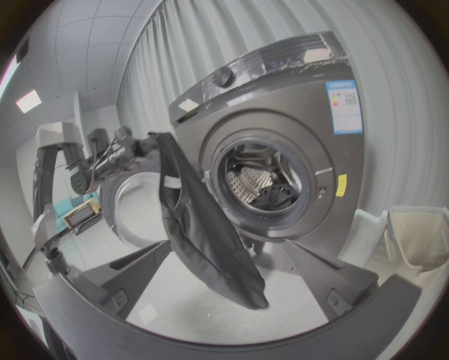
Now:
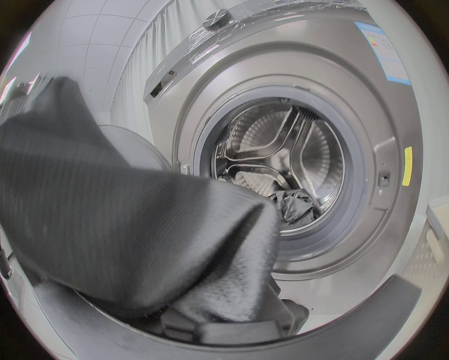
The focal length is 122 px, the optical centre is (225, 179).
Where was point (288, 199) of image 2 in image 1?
[274, 191]
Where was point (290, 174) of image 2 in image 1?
[280, 171]
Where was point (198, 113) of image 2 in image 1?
[215, 143]
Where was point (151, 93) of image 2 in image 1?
[178, 120]
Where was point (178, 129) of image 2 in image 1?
[202, 150]
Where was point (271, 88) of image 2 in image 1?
[256, 138]
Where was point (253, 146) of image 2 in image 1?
[253, 149]
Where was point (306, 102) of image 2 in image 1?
[275, 148]
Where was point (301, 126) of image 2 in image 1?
hidden
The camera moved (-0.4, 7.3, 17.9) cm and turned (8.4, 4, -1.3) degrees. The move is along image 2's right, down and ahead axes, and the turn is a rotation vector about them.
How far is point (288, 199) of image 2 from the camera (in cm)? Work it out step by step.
In image 1: (274, 191)
Lens distortion: too large to triangulate
Estimated depth ≈ 31.1 cm
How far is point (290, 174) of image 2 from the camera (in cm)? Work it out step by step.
In image 1: (280, 171)
Lens distortion: too large to triangulate
Estimated depth ≈ 42.5 cm
